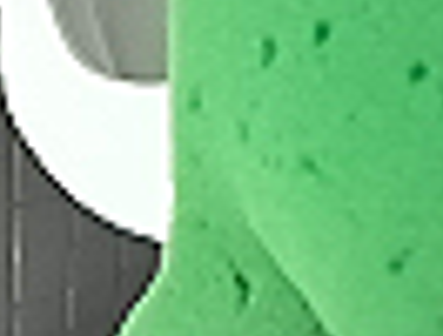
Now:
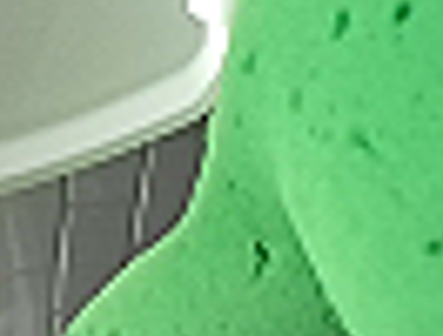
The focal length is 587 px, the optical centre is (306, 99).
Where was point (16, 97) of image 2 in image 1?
out of view
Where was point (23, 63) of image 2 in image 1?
out of view
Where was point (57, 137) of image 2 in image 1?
out of view
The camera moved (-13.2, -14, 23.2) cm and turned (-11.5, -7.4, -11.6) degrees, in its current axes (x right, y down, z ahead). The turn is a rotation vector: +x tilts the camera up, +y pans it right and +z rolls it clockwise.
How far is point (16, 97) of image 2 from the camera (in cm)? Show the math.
Match in image 1: out of view, so can't triangulate
Depth by eye ≈ 22.3 cm
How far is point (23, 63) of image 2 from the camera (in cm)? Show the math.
Match in image 1: out of view, so can't triangulate
Depth by eye ≈ 22.1 cm
